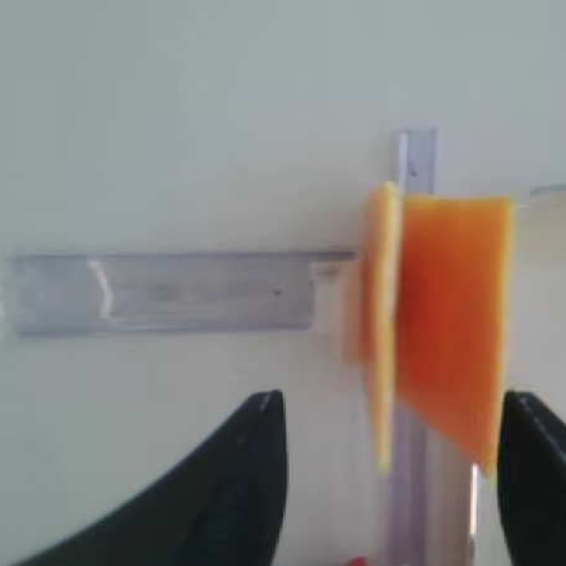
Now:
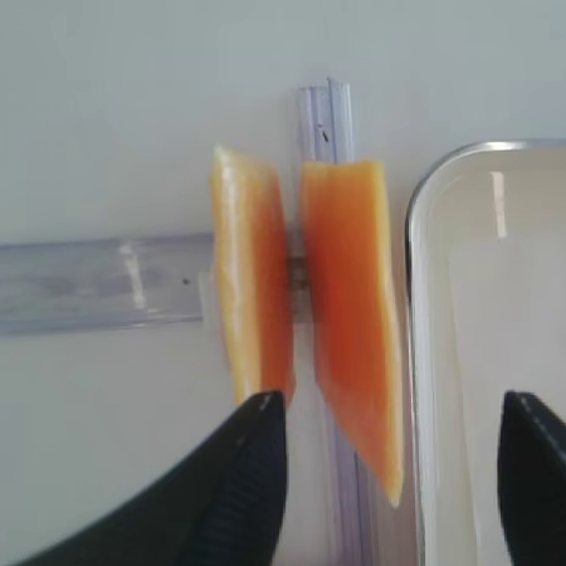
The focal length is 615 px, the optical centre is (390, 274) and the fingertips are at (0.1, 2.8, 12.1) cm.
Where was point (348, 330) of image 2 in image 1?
[452, 334]
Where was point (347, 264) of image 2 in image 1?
[462, 279]
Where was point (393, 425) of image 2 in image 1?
[496, 419]
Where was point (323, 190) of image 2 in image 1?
[432, 218]
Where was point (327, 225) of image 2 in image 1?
[434, 247]
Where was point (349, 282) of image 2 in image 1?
[461, 293]
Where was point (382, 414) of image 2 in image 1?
[487, 408]
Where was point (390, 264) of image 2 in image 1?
[509, 280]
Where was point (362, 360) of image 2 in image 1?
[468, 359]
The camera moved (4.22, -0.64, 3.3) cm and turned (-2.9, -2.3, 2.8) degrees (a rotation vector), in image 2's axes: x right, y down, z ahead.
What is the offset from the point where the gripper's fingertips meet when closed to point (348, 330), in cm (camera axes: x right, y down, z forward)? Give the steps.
Same point in image 1: (452, 334)
Lens distortion: small
Corrected for the turn = (452, 334) rotated by (2.9, 2.3, -2.8) degrees = (479, 299)
Shift in x = 479 − 348 = 131 px
Pixels from centre = 479 − 390 = 89 px
Depth = (focal length × move right − pixels from centre × move ahead) / shift = (615 × 4.22 − 89 × 3.3) / 131 = (2595.3 − 293.7) / 131 = 2301.6 / 131 = 17.6 cm
Right of the camera = (x − centre x) × depth / focal length = (348 − 390) × 17.6 / 615 = -1.2 cm
Down from the camera = (y − centre y) × depth / focal length = (330 − 274) × 17.6 / 615 = 1.6 cm
Offset = (right, down, depth) − fingertips = (-1.2, 1.6, 17.6) − (0.1, 2.8, 12.1) = (-1.3, -1.2, 5.5) cm
Between the fingers? no
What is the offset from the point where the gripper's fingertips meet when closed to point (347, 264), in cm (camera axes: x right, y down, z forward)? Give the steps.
Same point in image 1: (462, 279)
Lens distortion: small
Corrected for the turn = (462, 279) rotated by (2.9, 2.3, -2.8) degrees = (487, 244)
Shift in x = 487 − 347 = 140 px
Pixels from centre = 487 − 390 = 97 px
Depth = (focal length × move right − pixels from centre × move ahead) / shift = (615 × 4.22 − 97 × 3.3) / 140 = (2595.3 − 320.1) / 140 = 2275.2 / 140 = 16.3 cm
Right of the camera = (x − centre x) × depth / focal length = (347 − 390) × 16.3 / 615 = -1.1 cm
Down from the camera = (y − centre y) × depth / focal length = (264 − 274) × 16.3 / 615 = -0.3 cm
Offset = (right, down, depth) − fingertips = (-1.1, -0.3, 16.3) − (0.1, 2.8, 12.1) = (-1.2, -3.1, 4.2) cm
Between the fingers? no
